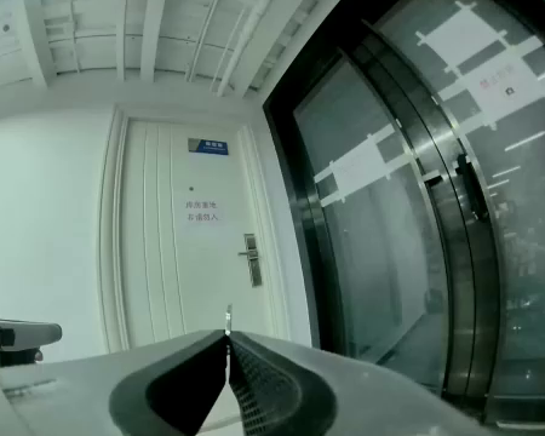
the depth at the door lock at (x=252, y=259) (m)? 1.093
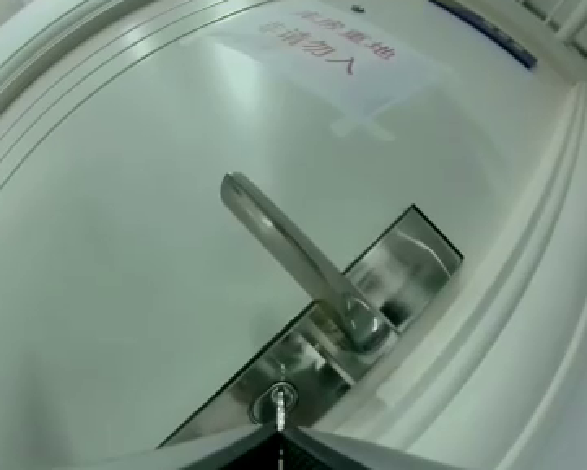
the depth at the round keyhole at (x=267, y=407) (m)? 0.145
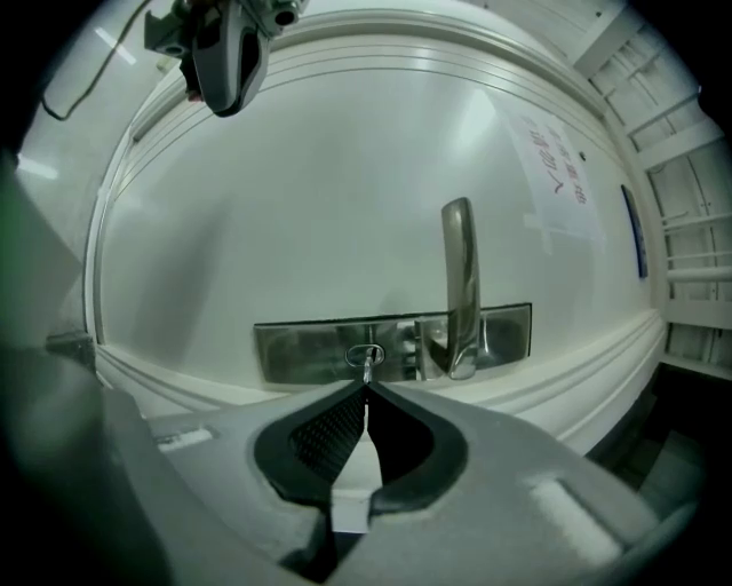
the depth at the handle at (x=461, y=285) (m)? 0.107
